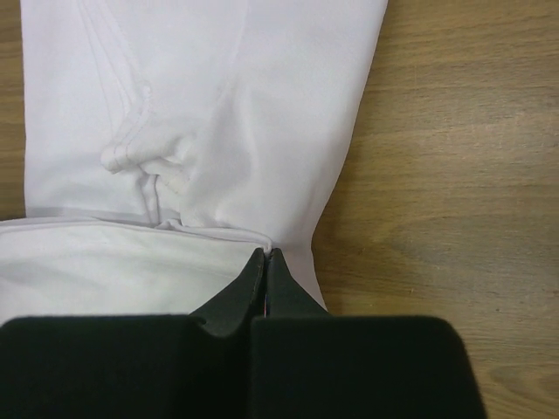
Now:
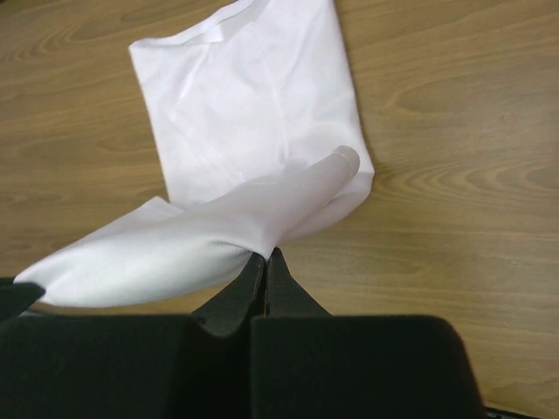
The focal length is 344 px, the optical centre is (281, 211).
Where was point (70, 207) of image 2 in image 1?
out of view
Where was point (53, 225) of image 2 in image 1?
out of view
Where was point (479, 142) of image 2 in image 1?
[517, 324]
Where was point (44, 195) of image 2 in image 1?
out of view
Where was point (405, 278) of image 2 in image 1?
out of view
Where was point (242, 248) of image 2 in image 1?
moved
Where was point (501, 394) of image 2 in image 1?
out of view
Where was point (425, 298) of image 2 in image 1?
out of view
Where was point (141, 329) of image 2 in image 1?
on the gripper
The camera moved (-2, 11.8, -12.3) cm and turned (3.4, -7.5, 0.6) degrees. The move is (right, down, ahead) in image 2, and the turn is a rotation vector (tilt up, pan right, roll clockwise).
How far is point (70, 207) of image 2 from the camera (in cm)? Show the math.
In image 1: out of view, so can't triangulate
Depth ~ 48.1 cm
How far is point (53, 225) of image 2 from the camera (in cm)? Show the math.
In image 1: out of view, so can't triangulate
Depth ~ 50.1 cm
